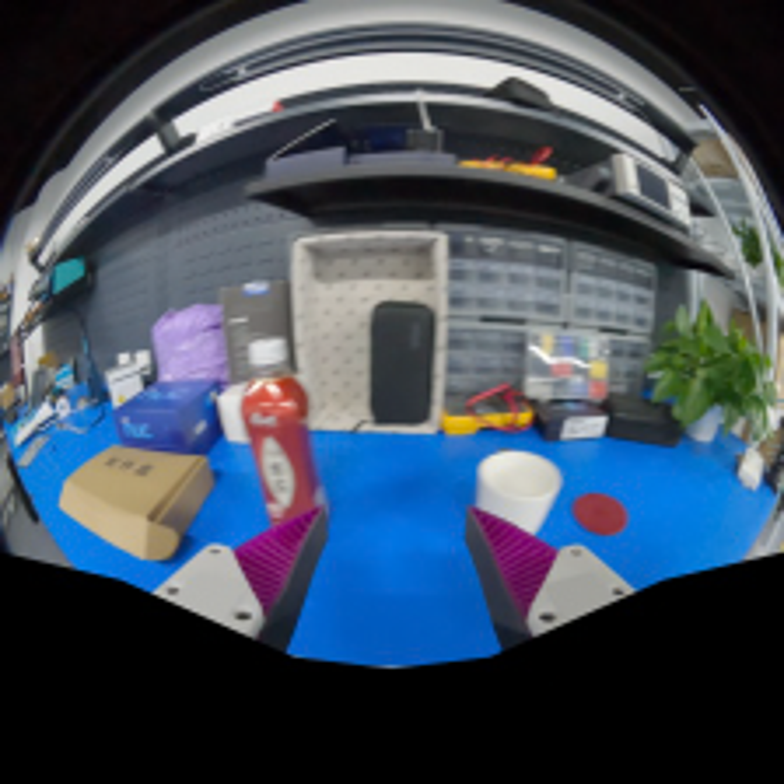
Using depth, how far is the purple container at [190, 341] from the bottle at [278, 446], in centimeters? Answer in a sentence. The purple container at [190, 341] and the bottle at [278, 446] are 48.0 cm apart.
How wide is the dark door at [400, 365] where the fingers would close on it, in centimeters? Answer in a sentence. The dark door at [400, 365] has a width of 10.0 cm.
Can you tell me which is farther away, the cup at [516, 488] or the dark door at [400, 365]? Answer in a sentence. Out of the cup at [516, 488] and the dark door at [400, 365], the one further from the camera is the dark door.
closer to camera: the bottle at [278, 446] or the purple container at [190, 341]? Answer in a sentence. Measured from the camera, the closer of the bottle at [278, 446] and the purple container at [190, 341] is the bottle.
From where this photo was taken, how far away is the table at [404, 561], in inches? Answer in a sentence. Seen from the camera, the table at [404, 561] lies at a depth of 11.1 in.
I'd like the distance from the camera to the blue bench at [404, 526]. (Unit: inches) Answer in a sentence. The blue bench at [404, 526] has a depth from the camera of 13.2 in.
